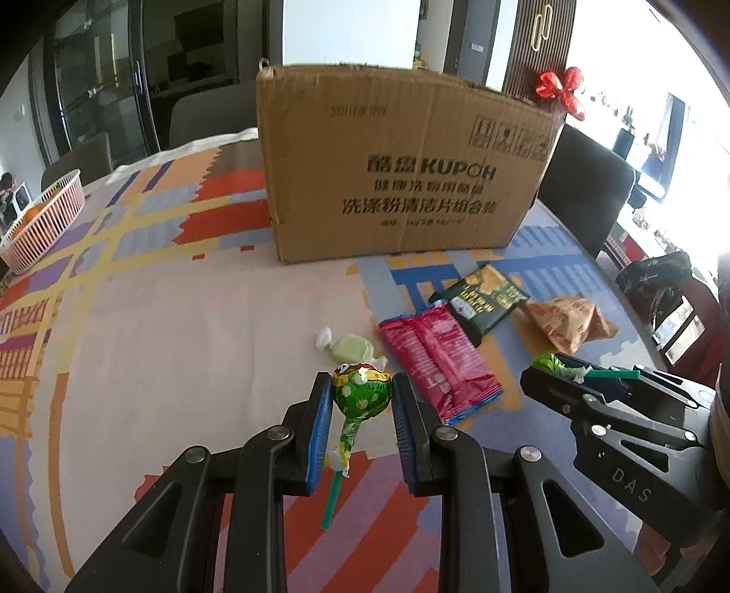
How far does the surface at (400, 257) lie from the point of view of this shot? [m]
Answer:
Somewhere near 0.238 m.
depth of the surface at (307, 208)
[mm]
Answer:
Somewhere near 181 mm.
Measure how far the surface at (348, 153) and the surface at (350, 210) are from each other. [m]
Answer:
0.045 m or so.
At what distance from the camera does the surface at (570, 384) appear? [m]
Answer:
Somewhere near 0.108 m.
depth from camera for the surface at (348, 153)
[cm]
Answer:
Maybe 15.3 cm.
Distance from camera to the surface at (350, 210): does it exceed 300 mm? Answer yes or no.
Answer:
no
